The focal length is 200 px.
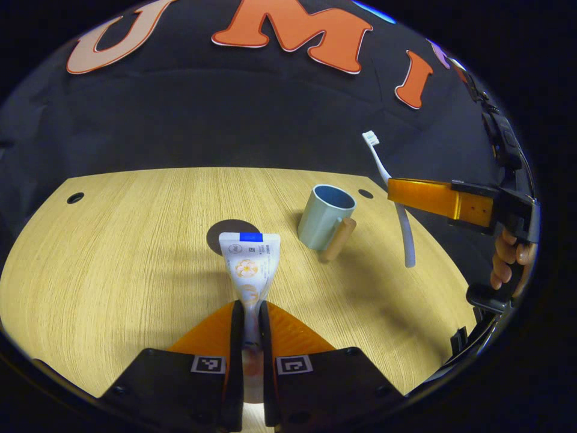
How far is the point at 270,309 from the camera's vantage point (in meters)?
0.121

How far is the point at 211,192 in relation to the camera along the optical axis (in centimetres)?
41.0

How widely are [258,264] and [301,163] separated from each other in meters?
0.501

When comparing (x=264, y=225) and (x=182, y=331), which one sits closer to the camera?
(x=182, y=331)

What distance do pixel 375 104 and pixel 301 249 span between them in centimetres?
53.1

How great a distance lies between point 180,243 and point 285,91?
1.439 feet

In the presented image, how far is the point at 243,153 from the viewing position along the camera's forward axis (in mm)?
488

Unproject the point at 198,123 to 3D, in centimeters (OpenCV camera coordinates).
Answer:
(-19.8, -25.2, 36.4)

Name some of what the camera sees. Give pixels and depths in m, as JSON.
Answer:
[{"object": "desktop", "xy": [117, 253], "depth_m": 0.224}, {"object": "toothpaste", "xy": [250, 264], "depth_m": 0.132}]

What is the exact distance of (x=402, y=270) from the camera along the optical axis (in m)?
0.376

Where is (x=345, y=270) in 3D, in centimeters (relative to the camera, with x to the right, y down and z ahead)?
(11.0, 11.1, 33.6)

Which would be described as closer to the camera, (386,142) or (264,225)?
(264,225)

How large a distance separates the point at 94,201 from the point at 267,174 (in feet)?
1.547

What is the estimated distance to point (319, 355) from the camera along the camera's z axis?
65 mm

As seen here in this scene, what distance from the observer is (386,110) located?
46.7 centimetres

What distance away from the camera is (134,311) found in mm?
167

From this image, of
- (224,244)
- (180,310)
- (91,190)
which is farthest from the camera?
(91,190)

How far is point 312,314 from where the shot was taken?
0.249 meters
